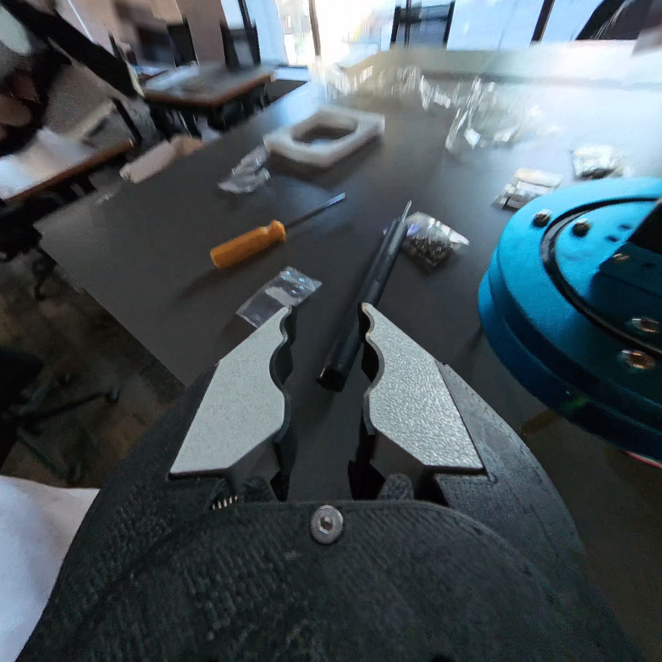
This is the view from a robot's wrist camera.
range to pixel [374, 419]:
7 centimeters.
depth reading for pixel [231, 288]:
23 centimeters.
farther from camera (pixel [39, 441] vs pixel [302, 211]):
Pixel [39, 441].
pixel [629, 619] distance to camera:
10 centimeters.
